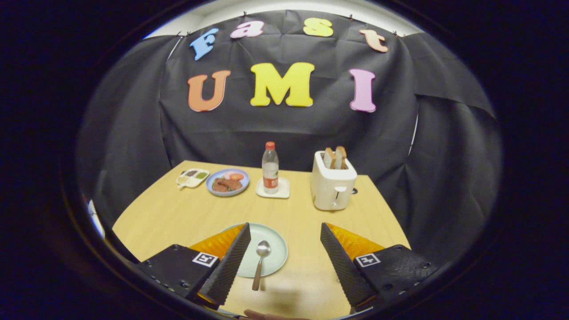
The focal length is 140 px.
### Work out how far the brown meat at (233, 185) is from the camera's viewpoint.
57 cm.

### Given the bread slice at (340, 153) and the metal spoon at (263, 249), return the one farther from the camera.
The bread slice.

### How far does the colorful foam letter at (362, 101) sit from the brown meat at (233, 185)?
83 cm.

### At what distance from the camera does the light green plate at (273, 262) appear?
28 cm.

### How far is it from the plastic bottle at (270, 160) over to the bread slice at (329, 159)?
21 cm.

